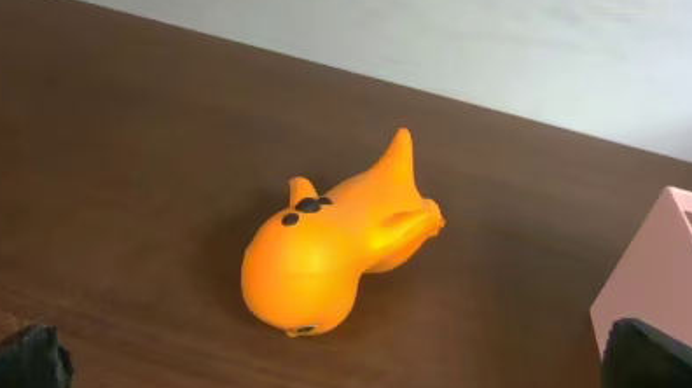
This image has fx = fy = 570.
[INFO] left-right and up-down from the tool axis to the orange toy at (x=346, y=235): 0.4 cm to the right, 9.8 cm down
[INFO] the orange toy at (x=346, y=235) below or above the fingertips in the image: above
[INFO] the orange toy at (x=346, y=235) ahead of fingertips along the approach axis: 17.8 cm
